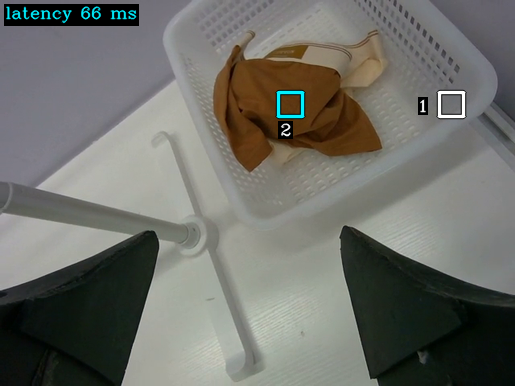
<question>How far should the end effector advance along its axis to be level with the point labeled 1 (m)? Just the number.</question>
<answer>0.184</answer>
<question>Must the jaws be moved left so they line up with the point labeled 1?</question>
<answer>Nope.</answer>
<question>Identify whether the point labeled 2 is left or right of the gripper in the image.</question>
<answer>right</answer>
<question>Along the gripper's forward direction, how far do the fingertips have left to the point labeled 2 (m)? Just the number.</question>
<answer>0.224</answer>
